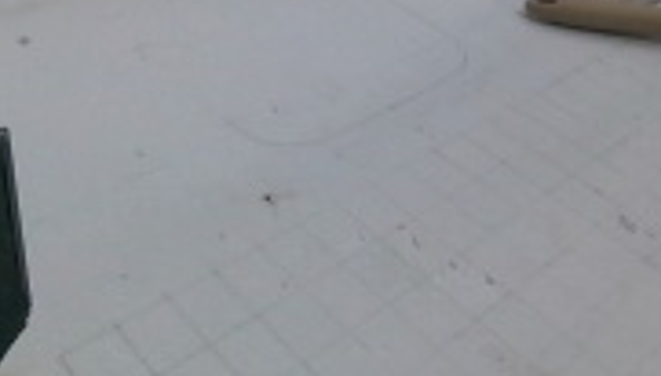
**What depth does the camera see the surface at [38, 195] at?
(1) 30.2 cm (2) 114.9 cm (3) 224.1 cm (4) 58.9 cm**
(1)

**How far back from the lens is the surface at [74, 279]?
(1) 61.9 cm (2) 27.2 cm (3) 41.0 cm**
(2)

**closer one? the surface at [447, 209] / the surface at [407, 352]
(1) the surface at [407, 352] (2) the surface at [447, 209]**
(1)

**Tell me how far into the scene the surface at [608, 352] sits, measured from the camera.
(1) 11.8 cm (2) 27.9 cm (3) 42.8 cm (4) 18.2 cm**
(2)

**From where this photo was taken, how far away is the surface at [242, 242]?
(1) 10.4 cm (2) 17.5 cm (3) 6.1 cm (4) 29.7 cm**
(4)

